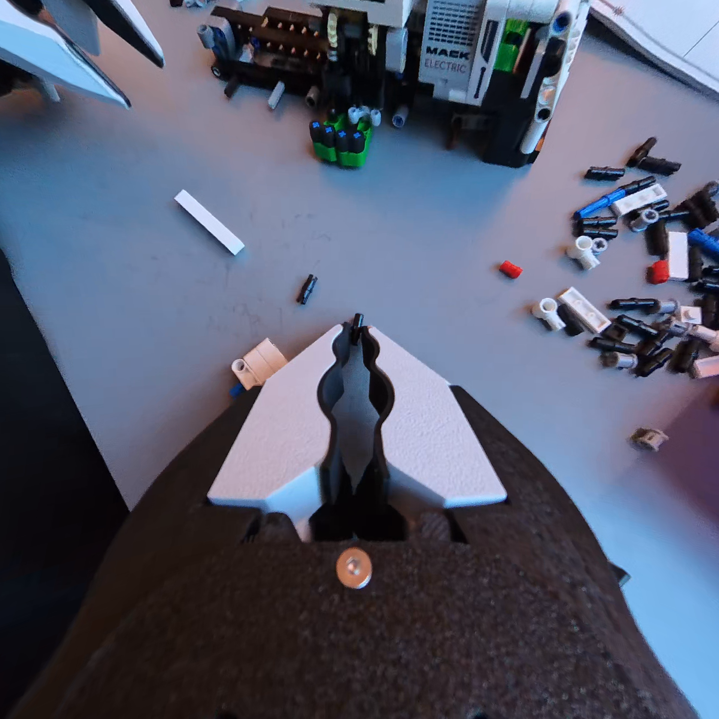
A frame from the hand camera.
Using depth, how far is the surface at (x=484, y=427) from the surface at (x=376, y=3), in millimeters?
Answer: 171 millimetres
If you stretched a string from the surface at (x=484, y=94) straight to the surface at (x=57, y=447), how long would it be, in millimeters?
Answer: 271 millimetres
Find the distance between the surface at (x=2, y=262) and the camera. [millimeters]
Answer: 186 millimetres
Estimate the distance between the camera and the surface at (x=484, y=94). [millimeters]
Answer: 140 millimetres
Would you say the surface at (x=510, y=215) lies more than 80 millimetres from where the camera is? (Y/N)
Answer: Y
